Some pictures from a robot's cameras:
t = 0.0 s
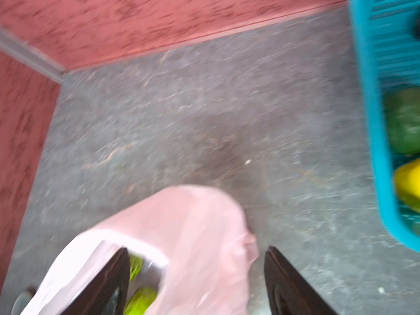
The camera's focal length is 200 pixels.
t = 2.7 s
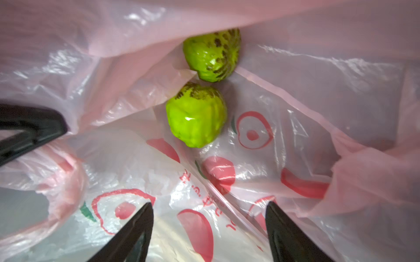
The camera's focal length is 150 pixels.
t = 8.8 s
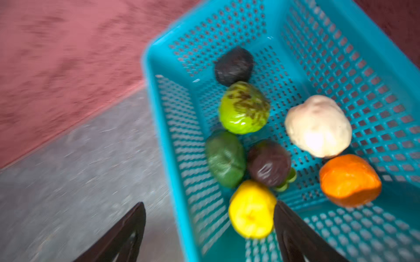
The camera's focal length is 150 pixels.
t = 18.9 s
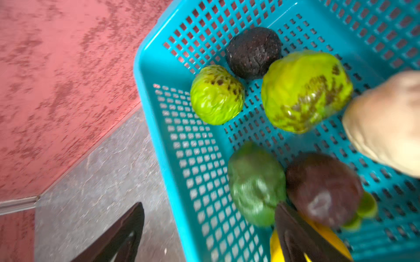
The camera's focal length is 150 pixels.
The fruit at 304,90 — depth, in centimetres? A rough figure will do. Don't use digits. Twelve centimetres.
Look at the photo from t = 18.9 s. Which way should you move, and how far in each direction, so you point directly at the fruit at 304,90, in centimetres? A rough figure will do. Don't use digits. Eight centimetres right, six centimetres up.
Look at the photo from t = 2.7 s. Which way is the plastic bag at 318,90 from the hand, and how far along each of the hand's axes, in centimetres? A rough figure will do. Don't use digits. Fourteen centimetres right, four centimetres up, twelve centimetres forward.
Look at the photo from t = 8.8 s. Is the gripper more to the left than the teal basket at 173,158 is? No.
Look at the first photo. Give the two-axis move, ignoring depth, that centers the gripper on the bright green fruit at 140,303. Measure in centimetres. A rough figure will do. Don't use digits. Nine centimetres left, twenty-seven centimetres down.
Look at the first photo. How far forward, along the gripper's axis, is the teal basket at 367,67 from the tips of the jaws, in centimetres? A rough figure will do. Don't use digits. Eighteen centimetres.
